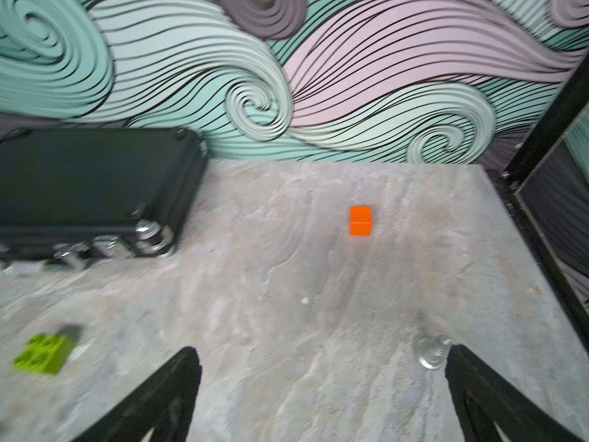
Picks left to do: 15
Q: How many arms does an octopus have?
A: An octopus has eight arms.
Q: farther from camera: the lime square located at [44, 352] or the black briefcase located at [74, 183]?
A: the black briefcase
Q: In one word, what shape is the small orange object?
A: Cube
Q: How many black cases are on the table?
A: There is one black case on the table.
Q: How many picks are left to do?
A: 15 picks
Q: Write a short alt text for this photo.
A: A robot gripper reaches over a marbled grey tabletop with a few small items, in front of a wavy patterned backdrop.
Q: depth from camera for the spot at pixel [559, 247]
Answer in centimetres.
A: around 35.0 cm
